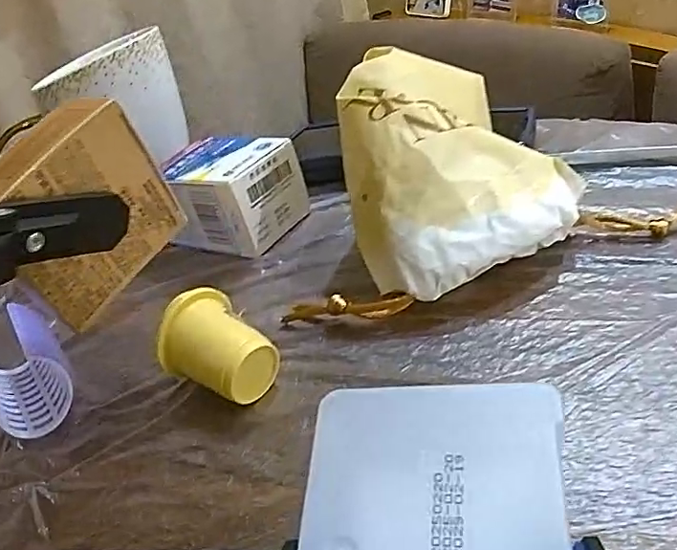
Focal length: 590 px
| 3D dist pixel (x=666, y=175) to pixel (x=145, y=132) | 308 mm |
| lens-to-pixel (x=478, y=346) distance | 215 mm |
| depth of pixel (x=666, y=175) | 285 mm |
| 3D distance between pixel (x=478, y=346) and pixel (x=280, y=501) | 92 mm |
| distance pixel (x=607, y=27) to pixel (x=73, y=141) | 1341 mm |
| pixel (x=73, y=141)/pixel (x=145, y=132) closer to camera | pixel (x=73, y=141) |
